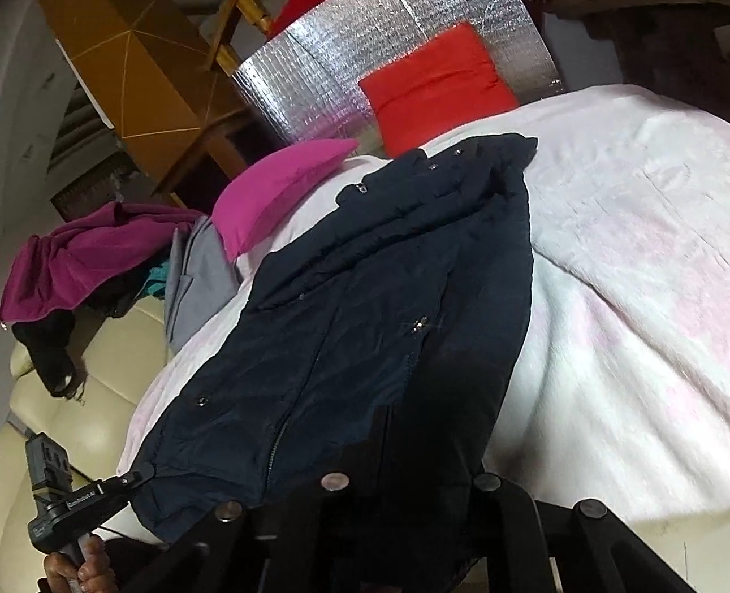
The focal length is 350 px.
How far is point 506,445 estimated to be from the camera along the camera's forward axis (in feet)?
0.611

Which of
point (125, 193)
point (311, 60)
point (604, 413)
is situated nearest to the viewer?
point (604, 413)

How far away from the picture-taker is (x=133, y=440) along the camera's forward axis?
2.046 ft

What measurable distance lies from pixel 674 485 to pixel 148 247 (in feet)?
3.763

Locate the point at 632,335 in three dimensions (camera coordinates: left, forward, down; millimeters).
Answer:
(-174, 177, 23)

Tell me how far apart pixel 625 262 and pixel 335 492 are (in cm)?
26.6

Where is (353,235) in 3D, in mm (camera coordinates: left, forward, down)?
(13, 380, -67)

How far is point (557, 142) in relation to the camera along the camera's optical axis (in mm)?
425

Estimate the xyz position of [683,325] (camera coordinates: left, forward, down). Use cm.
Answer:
(-20.7, 15.5, 1.4)

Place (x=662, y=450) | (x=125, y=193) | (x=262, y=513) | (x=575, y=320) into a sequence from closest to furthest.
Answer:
(x=262, y=513) → (x=662, y=450) → (x=575, y=320) → (x=125, y=193)

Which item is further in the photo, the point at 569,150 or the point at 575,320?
the point at 569,150

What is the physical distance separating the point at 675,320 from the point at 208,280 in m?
0.965

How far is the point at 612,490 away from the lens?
13.2cm

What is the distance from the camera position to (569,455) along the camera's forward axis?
6.19 inches

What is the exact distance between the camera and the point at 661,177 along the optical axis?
0.250m

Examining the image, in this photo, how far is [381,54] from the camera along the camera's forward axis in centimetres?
92.8

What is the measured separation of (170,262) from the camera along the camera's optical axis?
0.916 metres

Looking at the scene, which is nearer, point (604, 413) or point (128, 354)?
point (604, 413)

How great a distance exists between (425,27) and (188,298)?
41.78 inches

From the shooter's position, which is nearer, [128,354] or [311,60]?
[128,354]

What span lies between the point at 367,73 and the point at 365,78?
0.035m

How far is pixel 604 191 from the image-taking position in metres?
0.294

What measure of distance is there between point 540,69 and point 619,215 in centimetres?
86.0
